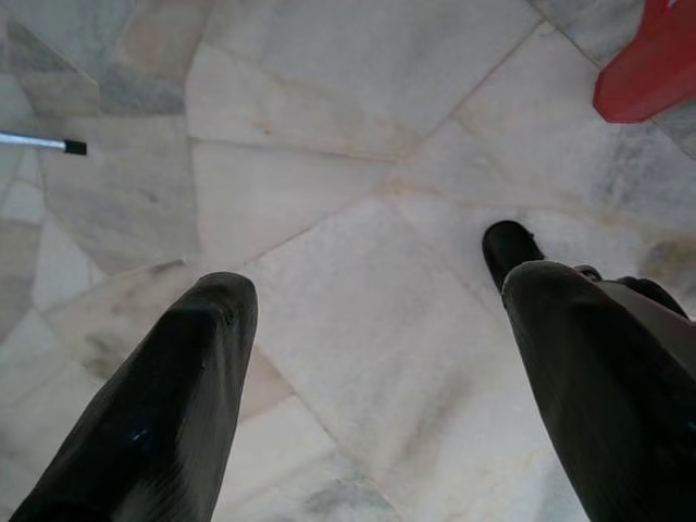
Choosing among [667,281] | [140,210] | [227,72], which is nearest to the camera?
[667,281]

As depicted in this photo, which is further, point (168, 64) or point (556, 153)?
point (168, 64)

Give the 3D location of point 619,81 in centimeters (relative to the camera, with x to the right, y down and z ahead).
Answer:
(31.1, -21.3, 51.4)

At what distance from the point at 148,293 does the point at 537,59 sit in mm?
696

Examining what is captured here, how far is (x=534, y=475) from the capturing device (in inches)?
24.84

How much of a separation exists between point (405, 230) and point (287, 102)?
0.258 m

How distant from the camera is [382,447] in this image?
675 mm

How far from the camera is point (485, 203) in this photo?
2.004ft

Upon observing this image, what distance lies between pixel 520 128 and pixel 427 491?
545 millimetres

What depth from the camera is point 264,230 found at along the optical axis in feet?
2.237

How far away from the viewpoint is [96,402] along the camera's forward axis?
0.073 m

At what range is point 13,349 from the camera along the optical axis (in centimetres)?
85.8

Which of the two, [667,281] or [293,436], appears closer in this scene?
[667,281]

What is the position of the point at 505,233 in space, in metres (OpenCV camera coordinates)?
(0.204, -0.039, 0.593)

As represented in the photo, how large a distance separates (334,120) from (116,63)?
0.388 m

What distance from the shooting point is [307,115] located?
0.649 meters

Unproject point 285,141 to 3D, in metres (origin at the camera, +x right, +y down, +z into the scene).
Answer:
(-0.103, -0.181, 0.660)

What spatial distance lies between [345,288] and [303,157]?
0.676ft

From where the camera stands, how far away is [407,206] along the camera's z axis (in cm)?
63.2

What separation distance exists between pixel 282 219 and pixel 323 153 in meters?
0.117

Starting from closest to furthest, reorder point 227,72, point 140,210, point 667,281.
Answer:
point 667,281 → point 227,72 → point 140,210

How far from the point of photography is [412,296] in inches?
25.31
